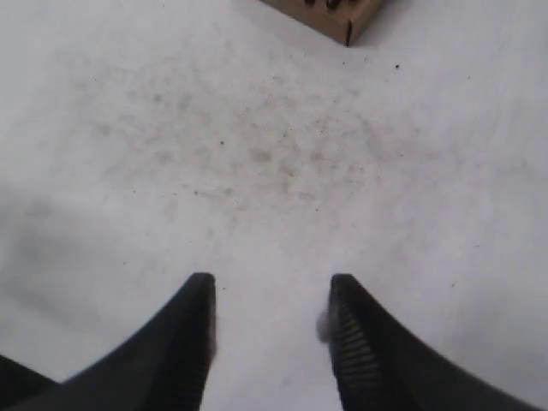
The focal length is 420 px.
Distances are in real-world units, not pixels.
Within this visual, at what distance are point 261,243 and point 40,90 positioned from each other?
300 millimetres

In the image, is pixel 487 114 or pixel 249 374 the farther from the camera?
pixel 487 114

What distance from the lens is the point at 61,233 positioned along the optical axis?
0.412 m

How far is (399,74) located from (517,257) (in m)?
0.188

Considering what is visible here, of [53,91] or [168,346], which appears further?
[53,91]

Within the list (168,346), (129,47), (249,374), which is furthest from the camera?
(129,47)

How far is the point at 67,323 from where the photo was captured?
1.269 feet

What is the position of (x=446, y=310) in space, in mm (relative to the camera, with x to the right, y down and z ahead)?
(134, 97, 334)

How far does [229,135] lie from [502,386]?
306mm

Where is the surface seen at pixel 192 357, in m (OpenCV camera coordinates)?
(-0.018, 0.037, 0.091)

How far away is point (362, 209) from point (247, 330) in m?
0.143

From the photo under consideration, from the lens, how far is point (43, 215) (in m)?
0.420

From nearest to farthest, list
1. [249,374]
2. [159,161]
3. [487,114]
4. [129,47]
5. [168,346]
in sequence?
[168,346]
[249,374]
[487,114]
[159,161]
[129,47]

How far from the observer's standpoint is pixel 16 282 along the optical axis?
407mm

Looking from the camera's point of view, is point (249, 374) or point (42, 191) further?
point (42, 191)

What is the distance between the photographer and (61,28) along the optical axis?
1.559 ft

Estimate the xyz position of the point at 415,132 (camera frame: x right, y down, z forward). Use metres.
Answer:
(0.125, -0.050, 0.379)

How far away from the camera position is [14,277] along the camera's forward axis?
0.408 m

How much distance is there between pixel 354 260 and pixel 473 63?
21.2 cm

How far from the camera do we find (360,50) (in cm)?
41.0

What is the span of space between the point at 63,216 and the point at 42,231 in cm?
2.6

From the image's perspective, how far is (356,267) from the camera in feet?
1.165

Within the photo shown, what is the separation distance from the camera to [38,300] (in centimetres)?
39.8
